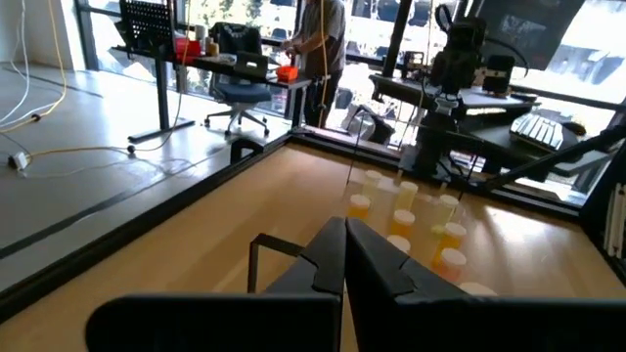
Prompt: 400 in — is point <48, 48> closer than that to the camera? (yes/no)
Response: Yes

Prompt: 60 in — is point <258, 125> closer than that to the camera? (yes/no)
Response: No

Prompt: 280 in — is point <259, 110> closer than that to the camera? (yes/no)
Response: Yes

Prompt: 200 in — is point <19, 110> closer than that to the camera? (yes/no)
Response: Yes

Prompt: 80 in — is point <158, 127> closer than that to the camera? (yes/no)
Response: No

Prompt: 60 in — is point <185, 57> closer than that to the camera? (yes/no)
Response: No

